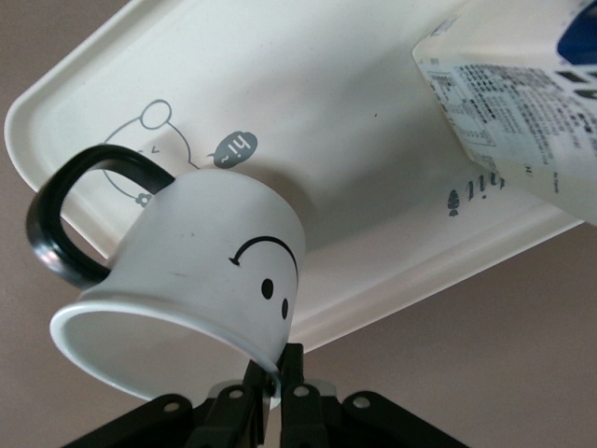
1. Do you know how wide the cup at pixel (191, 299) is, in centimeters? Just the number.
9.4
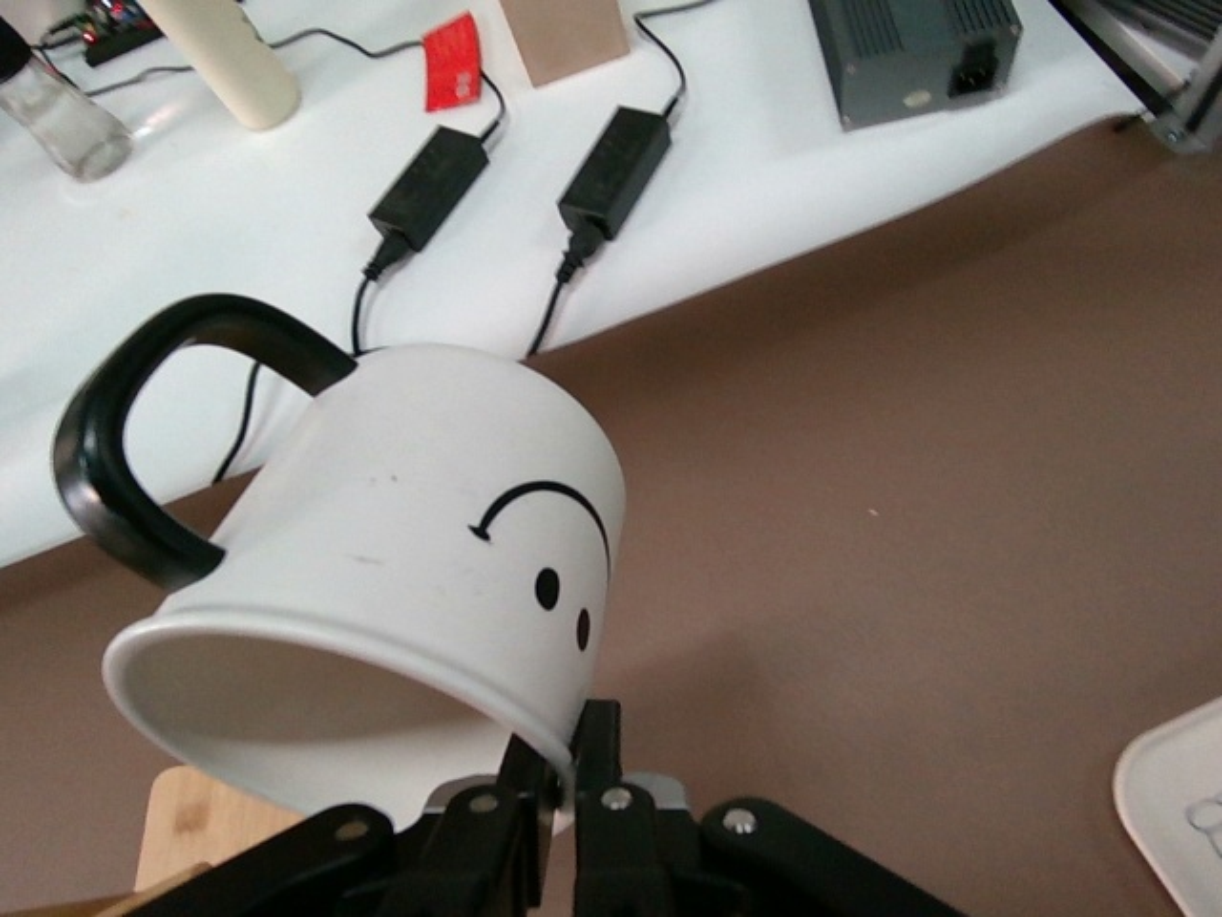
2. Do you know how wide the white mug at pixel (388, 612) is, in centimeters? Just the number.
9.7
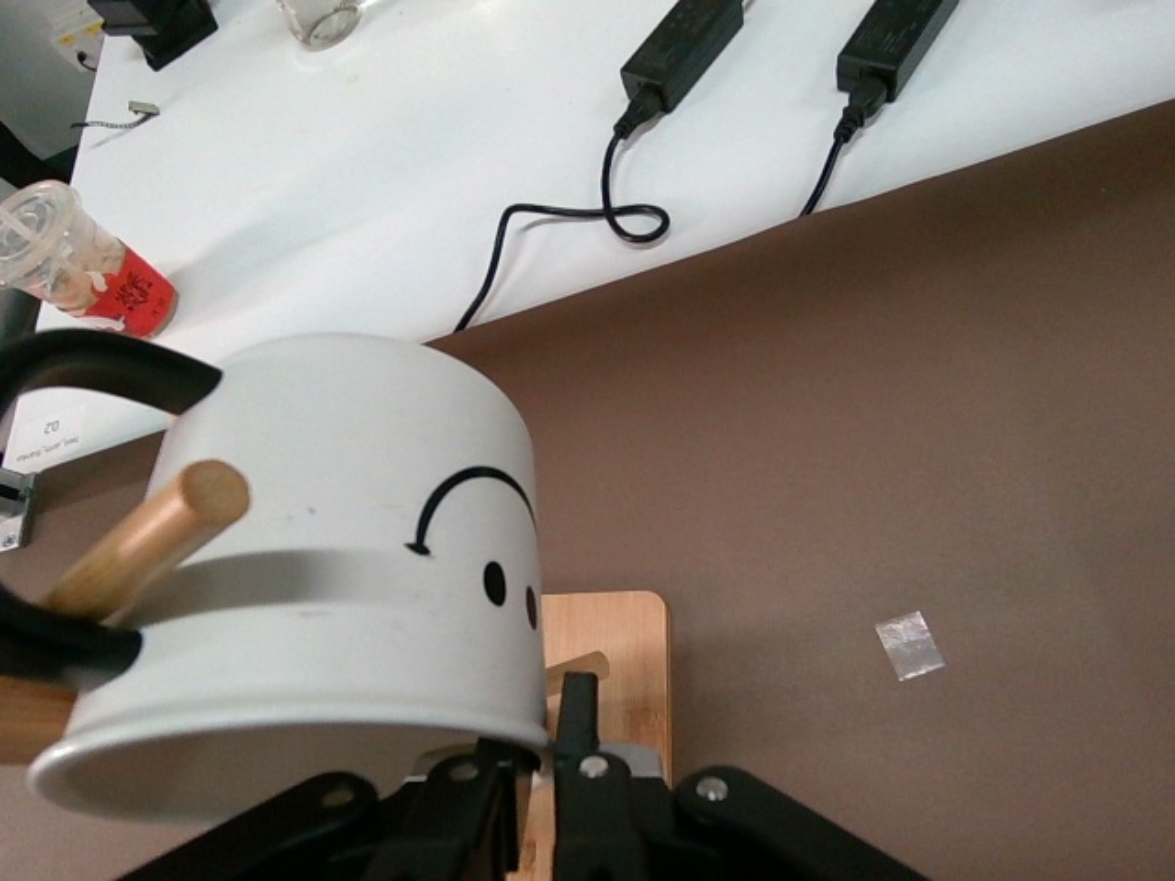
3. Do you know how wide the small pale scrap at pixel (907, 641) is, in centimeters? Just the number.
2.3
